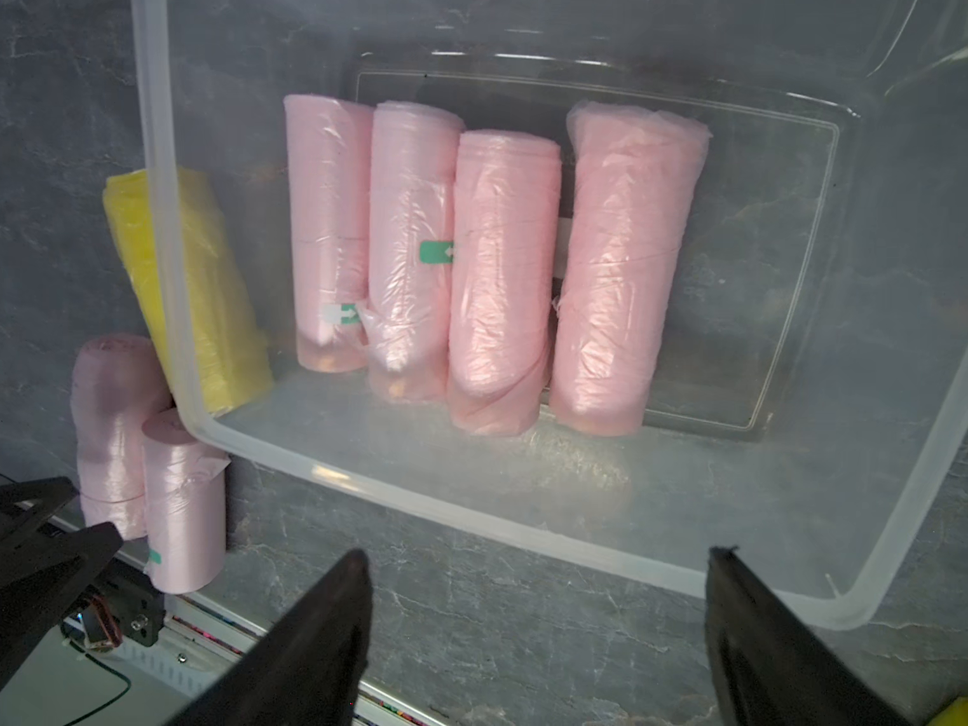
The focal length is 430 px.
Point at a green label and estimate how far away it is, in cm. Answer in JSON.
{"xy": [435, 250], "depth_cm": 20.0}
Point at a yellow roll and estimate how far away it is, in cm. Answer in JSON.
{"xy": [231, 348], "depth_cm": 25.7}
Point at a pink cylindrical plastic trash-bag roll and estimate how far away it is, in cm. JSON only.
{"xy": [642, 149], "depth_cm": 16.2}
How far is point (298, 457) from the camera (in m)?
0.193
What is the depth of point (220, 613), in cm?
37.8
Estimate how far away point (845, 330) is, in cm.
21.3
